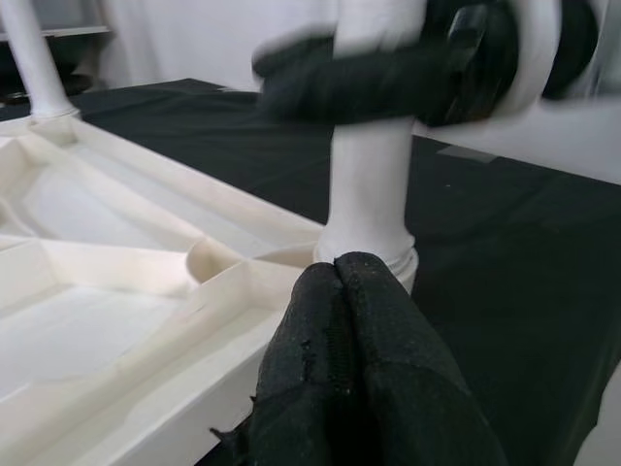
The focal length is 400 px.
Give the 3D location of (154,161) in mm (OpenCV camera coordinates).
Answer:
(-161, -73, 401)

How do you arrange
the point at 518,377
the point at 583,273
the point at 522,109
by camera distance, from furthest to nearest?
the point at 583,273 → the point at 518,377 → the point at 522,109

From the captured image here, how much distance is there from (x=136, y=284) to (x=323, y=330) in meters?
0.22

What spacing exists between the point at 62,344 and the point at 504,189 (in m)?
0.39

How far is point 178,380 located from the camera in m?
0.18

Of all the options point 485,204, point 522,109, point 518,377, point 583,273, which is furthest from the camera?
point 485,204

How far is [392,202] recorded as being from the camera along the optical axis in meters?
0.19

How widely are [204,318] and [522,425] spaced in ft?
0.53

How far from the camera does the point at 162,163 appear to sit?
0.39 meters

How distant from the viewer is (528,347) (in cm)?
22.1

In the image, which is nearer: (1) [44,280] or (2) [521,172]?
(1) [44,280]

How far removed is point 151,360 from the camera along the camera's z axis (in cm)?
18.5

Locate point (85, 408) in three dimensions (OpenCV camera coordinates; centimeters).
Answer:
(-9.6, 7.4, 16.6)

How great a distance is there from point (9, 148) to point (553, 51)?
1.689 ft

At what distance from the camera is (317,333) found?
6.6 cm

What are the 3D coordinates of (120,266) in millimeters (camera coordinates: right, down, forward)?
(-119, 21, 244)

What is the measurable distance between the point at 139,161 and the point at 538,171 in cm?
43.1

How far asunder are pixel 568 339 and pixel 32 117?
58.3cm

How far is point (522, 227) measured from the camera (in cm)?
32.9

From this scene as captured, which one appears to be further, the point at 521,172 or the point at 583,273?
the point at 521,172

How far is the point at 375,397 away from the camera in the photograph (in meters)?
0.06

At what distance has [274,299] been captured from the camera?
0.22 meters

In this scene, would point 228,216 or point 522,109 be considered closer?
point 522,109
